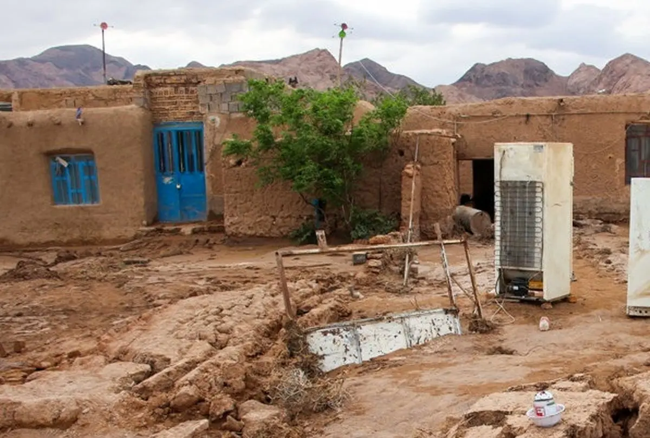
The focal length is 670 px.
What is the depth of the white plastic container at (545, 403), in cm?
313.1
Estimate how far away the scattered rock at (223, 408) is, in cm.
473.0
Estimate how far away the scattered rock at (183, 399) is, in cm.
475.4
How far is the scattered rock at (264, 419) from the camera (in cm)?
461.3
